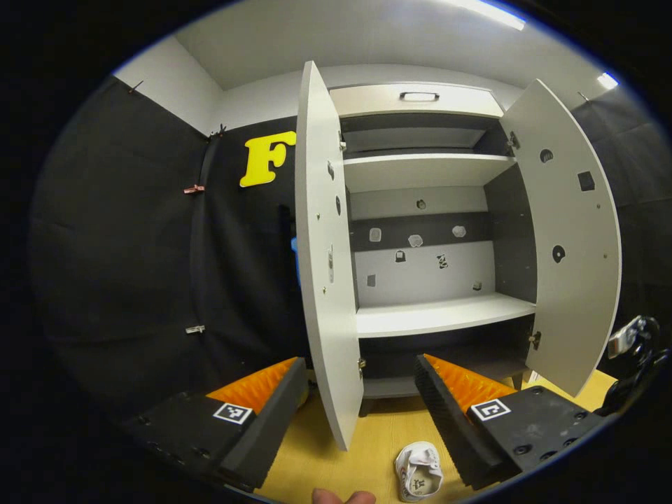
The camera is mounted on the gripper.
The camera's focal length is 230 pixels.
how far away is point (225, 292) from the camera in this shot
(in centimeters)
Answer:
about 93.2 cm
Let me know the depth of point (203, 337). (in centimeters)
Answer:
about 85.0 cm
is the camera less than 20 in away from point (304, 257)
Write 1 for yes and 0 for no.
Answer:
1
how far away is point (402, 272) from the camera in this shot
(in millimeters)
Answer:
about 724 mm
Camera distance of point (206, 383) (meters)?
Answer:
about 0.744 m
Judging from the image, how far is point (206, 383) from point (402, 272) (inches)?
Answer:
about 41.2 in
